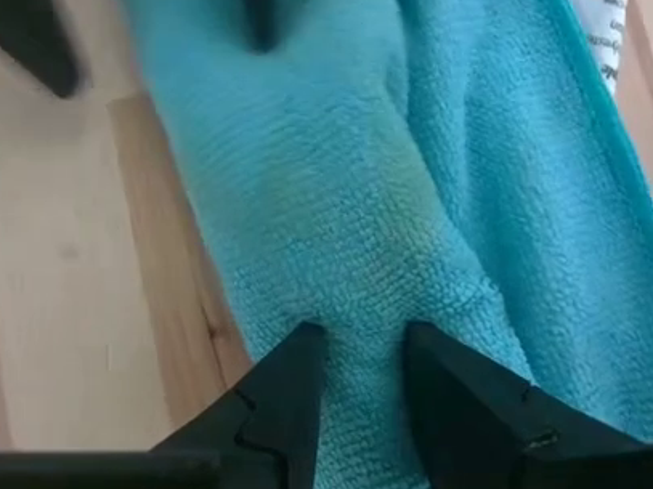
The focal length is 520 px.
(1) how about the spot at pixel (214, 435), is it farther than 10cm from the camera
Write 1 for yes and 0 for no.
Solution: 0
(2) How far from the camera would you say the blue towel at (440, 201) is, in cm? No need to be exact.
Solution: About 11cm.
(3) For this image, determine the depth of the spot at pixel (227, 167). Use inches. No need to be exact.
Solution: The spot at pixel (227, 167) sits about 4in away.
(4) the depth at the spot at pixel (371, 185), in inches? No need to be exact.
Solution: Its depth is about 4in.
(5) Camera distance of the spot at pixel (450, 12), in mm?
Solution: 112mm or so.
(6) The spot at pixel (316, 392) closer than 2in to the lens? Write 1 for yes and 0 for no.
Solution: 0
